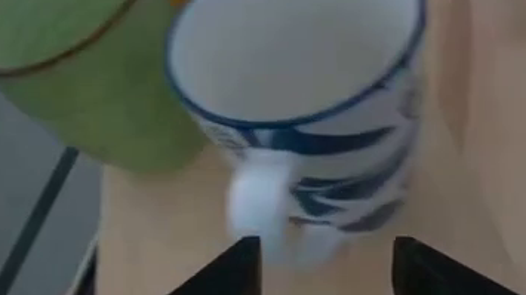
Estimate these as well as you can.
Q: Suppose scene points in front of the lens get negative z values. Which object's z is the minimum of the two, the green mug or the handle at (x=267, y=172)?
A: the green mug
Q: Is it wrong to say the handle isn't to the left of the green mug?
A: no
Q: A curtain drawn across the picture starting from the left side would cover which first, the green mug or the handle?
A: the green mug
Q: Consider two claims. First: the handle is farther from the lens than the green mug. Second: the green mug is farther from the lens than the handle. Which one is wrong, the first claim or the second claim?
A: the first claim
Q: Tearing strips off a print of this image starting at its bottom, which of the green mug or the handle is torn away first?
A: the handle
